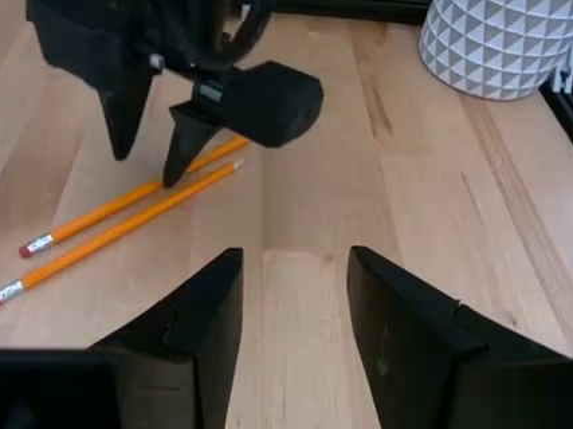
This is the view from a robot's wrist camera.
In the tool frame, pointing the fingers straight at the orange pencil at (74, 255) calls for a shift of 4.9 inches left and 2.9 inches down.
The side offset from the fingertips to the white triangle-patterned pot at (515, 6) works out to 7.6 inches right.
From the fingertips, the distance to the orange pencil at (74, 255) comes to 7.9 inches.
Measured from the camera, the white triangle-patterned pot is 13.4 inches away.
